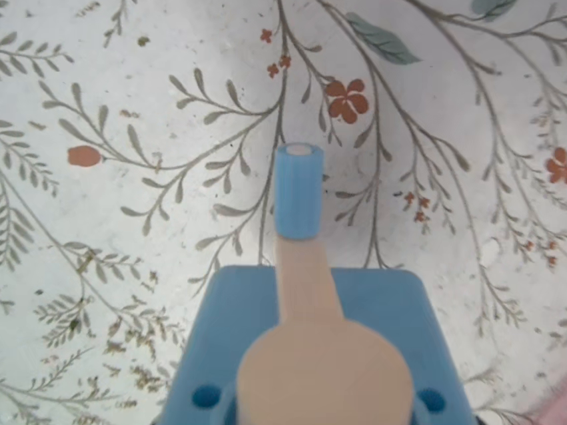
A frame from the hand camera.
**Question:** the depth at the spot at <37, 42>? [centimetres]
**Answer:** The spot at <37, 42> sits about 15 centimetres away.

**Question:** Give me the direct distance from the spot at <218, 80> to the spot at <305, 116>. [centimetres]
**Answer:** approx 3 centimetres

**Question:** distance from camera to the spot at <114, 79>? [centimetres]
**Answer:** About 15 centimetres from the camera.

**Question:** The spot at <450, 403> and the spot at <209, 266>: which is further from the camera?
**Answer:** It's the spot at <209, 266>.

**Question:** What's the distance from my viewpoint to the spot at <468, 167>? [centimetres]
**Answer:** About 16 centimetres.

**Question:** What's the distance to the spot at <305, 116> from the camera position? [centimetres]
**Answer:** Approximately 16 centimetres.

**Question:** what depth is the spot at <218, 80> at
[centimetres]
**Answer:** Around 15 centimetres.

